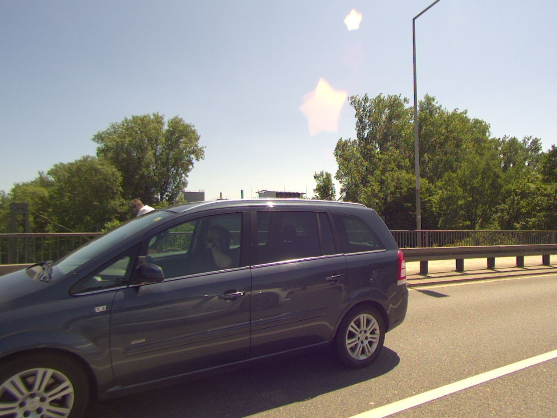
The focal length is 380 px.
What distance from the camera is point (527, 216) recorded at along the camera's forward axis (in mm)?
31693

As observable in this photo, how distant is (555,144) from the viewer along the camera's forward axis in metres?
30.5

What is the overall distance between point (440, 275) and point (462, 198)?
40108mm

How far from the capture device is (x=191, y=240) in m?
3.12

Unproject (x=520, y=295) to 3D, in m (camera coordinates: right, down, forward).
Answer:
(4.70, 1.60, 7.10)

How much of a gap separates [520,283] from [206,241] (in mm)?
8001

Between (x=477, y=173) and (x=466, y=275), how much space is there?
4189 centimetres

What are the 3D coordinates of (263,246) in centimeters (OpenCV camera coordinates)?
(-14, 34, 368)

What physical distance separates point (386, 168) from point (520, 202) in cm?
2050

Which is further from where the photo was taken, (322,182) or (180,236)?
(322,182)

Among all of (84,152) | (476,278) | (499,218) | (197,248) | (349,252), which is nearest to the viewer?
(197,248)

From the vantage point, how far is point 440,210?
4888 centimetres

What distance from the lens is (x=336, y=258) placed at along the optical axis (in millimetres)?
3730

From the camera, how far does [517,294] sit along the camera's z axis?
23.4 ft

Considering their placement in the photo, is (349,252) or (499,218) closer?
(349,252)

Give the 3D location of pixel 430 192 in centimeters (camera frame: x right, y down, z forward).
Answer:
(2106, -215, 5165)

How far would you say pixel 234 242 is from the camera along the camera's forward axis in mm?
4617

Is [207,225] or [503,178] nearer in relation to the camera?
[207,225]

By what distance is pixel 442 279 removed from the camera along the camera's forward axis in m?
8.61

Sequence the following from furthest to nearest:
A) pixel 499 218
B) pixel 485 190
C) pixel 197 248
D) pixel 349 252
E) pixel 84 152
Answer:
pixel 84 152 → pixel 485 190 → pixel 499 218 → pixel 349 252 → pixel 197 248

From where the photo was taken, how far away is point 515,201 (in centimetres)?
3732

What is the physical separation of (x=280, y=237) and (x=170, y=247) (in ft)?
3.14

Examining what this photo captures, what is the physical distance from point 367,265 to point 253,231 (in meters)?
1.16
